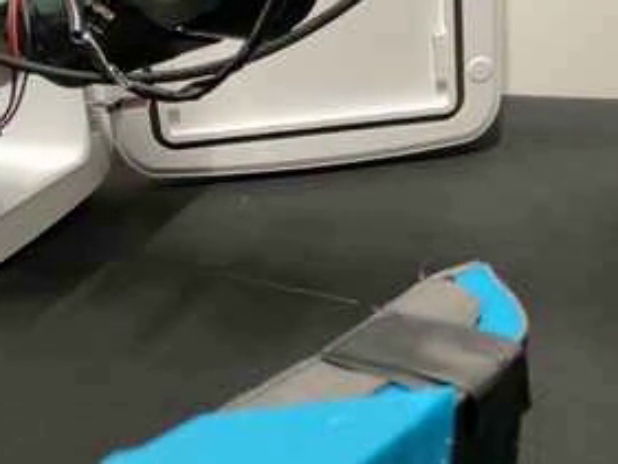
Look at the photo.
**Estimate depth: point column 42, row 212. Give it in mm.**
607

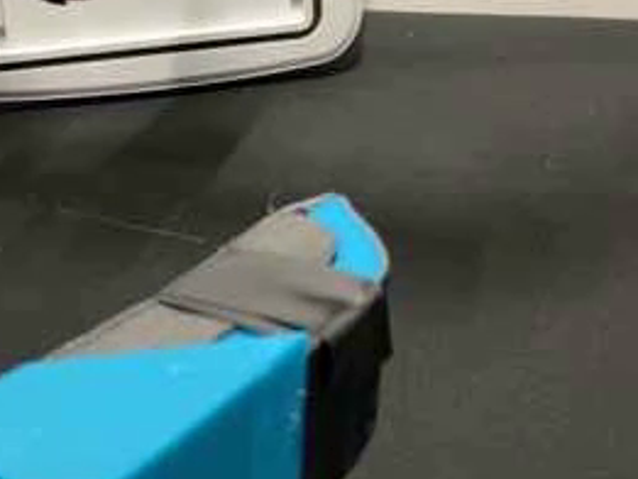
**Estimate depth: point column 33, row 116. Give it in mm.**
637

